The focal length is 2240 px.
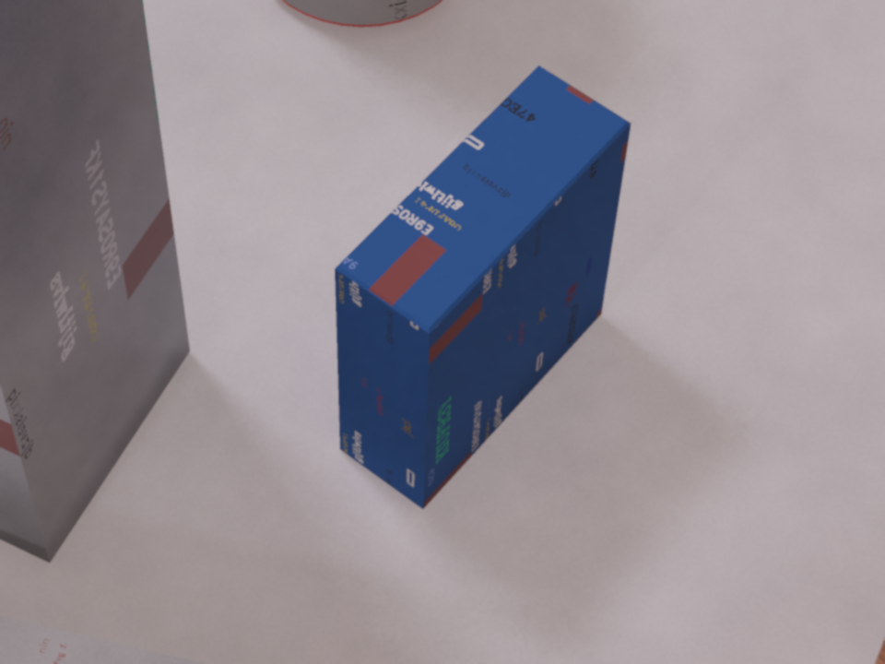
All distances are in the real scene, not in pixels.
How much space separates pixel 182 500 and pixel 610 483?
0.361 ft

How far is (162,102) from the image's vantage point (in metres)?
0.64

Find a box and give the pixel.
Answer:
[477,284]

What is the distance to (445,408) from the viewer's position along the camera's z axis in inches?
21.25

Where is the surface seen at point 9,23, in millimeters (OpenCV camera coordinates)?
(-82, -58, 423)

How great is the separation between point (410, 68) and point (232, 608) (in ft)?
0.58

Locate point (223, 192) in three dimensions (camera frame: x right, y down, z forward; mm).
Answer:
(-61, -39, 624)

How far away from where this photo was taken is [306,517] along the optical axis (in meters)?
0.57

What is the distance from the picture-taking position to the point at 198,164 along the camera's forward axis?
0.63 metres

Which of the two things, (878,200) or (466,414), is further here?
(878,200)

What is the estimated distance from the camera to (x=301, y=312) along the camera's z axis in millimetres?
603

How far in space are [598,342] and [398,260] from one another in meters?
0.11

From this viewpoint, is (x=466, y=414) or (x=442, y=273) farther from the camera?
(x=466, y=414)

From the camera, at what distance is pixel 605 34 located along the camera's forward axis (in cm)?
65.8

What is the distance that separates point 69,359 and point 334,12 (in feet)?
0.56

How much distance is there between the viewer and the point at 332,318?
23.72 inches

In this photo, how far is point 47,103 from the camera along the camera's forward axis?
45.2cm

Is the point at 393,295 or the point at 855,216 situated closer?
the point at 393,295
